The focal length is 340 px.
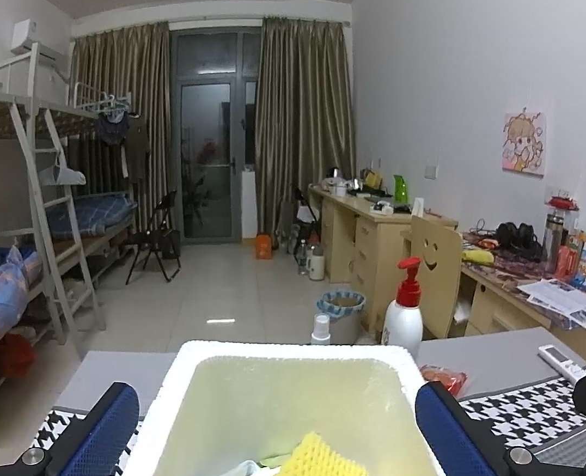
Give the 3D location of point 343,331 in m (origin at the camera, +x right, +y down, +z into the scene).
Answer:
(0.286, 0.518, 1.817)

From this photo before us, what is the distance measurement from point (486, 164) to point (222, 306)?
1.978 metres

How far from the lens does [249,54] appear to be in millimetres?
3579

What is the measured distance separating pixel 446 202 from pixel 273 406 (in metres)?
2.137

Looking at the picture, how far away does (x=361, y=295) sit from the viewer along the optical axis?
191.7 cm

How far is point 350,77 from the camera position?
3.669 meters

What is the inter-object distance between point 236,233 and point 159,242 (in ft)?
3.355

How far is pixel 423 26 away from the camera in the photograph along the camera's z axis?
6.771 ft

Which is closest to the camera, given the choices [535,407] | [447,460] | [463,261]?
[447,460]

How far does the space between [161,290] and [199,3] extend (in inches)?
130.98

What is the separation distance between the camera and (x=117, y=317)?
208.4 cm

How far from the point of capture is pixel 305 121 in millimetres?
3685

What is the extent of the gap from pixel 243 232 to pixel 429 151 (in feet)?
7.912

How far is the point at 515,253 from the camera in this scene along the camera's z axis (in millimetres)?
1202

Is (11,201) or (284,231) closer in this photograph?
(11,201)

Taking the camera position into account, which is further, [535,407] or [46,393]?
[46,393]

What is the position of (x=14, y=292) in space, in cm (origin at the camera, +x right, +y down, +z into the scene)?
(-116.6, 18.1, 103.7)

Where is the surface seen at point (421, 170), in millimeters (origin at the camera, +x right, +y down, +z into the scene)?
(967, -528, 2378)

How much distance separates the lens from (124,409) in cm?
8.7

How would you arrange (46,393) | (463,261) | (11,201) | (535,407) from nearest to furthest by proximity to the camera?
1. (535,407)
2. (463,261)
3. (46,393)
4. (11,201)

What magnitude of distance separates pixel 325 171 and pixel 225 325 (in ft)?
7.801

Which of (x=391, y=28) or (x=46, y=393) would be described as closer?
(x=46, y=393)

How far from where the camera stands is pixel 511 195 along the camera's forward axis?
1.449 metres
